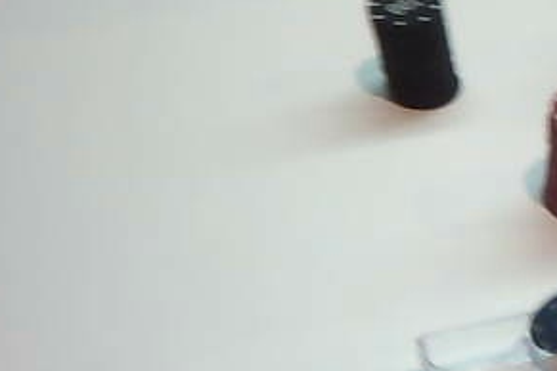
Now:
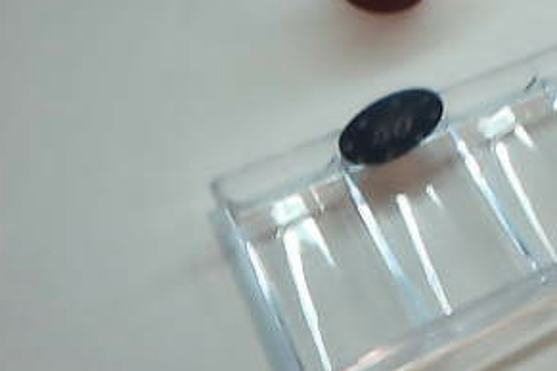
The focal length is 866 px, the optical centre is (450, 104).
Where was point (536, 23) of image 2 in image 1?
out of view
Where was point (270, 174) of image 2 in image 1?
[467, 344]
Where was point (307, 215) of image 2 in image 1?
out of view
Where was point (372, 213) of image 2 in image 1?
out of view
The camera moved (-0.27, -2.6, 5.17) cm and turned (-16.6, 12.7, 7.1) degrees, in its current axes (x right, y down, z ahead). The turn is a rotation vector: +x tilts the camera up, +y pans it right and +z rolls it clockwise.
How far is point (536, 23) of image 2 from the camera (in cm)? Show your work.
Match in image 1: out of view, so can't triangulate
Depth by eye ~ 34.6 cm
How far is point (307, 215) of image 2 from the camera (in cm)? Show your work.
Match in image 1: out of view, so can't triangulate
Depth by eye ~ 29.0 cm
